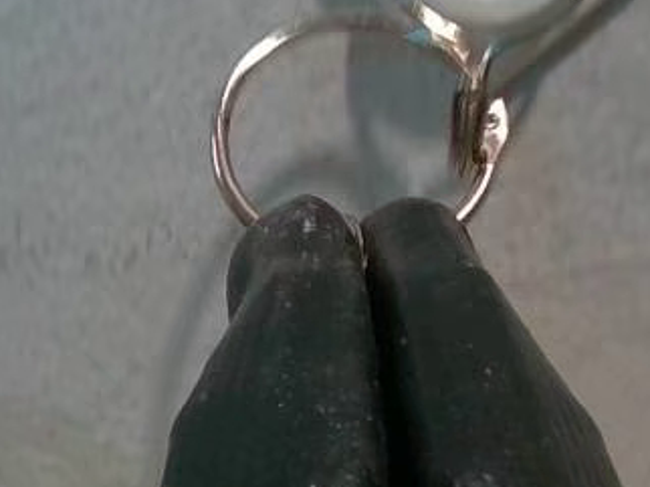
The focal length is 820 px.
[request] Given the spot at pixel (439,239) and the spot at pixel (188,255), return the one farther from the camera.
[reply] spot at pixel (188,255)
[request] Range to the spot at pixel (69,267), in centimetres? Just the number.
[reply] 17.3
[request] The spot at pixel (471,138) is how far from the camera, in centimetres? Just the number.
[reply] 14.0
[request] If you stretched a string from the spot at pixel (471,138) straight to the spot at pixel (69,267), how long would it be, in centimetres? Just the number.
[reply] 8.9
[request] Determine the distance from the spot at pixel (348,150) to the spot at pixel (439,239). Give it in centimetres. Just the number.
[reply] 5.8
